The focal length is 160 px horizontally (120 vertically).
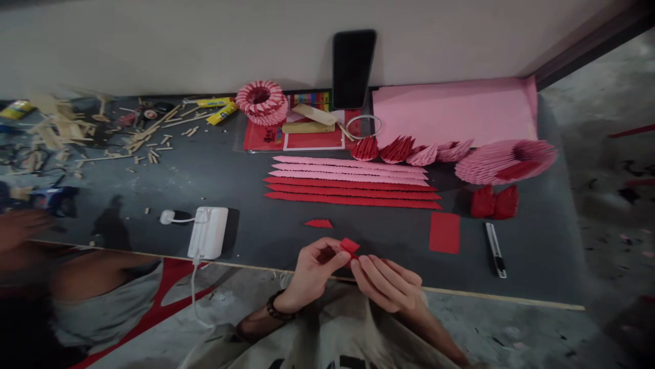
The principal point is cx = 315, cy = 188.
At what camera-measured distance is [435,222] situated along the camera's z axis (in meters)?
0.333

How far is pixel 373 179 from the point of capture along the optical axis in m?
0.363

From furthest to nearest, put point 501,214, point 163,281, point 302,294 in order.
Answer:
1. point 163,281
2. point 501,214
3. point 302,294

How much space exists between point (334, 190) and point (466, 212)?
274 millimetres

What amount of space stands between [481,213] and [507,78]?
0.416m

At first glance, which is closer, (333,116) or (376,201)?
(376,201)

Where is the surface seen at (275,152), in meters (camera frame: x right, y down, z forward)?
(-0.102, -0.120, 0.411)

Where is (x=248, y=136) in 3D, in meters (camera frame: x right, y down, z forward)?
(-0.178, -0.183, 0.432)

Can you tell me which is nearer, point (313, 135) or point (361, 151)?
point (361, 151)

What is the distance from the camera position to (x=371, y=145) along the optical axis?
0.983 feet

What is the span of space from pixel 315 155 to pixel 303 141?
60mm

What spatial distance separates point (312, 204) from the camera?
14.69 inches

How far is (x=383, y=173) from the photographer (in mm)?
363

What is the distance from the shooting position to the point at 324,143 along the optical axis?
0.399 m

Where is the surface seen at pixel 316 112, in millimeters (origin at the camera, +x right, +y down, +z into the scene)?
(3, -252, 404)

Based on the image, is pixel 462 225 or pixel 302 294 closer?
pixel 302 294

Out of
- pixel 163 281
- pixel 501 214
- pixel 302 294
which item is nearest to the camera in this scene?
pixel 302 294

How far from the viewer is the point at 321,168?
1.265 ft

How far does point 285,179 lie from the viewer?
0.392m

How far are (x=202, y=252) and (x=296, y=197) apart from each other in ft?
0.870

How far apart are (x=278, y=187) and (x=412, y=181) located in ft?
0.993

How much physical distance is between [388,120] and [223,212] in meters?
0.490

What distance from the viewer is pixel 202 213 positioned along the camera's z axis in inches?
14.94
